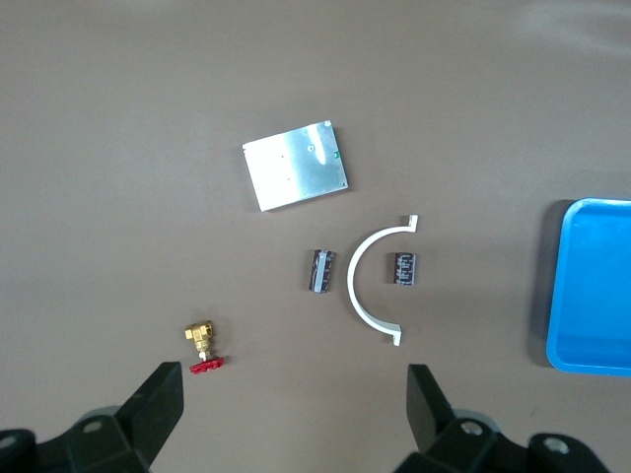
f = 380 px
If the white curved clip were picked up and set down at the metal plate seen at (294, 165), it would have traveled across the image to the left.
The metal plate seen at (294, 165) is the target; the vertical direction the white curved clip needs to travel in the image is up.
